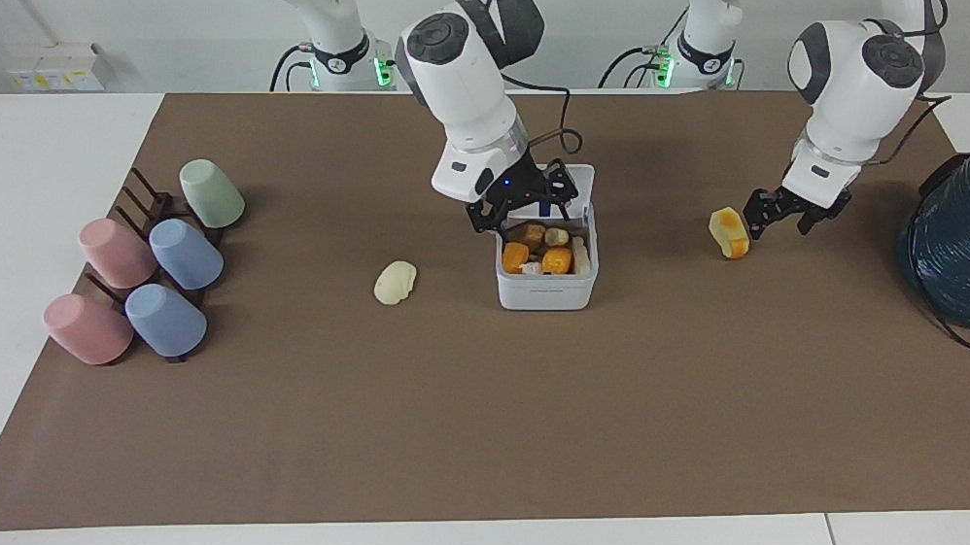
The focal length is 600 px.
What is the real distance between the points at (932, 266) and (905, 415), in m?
0.236
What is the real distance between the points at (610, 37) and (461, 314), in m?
1.282
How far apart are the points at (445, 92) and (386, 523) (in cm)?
56.0
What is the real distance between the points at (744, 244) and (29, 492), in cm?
107.5
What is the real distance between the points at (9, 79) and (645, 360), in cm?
216.8
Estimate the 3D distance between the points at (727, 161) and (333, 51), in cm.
84.1
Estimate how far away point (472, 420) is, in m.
0.848
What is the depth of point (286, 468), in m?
0.805
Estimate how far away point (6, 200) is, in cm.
104.9
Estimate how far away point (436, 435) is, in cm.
83.8
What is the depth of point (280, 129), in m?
1.171
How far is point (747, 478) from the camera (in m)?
0.810
